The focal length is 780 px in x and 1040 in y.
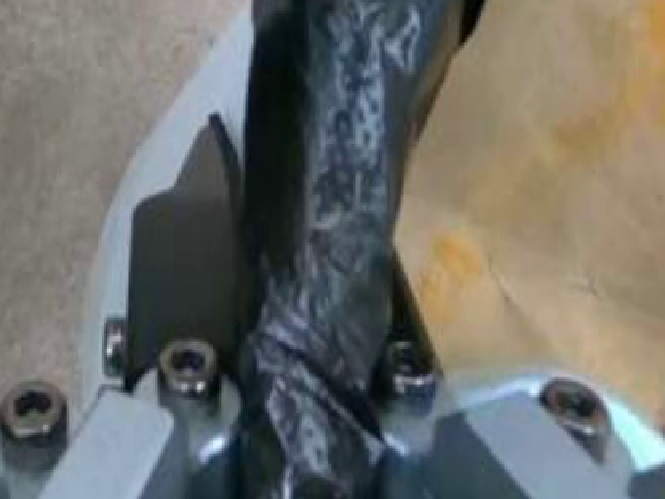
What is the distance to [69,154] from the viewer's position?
15.69 inches

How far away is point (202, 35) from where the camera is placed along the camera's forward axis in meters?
0.453

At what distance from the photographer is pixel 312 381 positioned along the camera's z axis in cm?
9.2

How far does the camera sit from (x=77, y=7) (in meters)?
0.410

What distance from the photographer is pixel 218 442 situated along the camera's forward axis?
9.1 cm
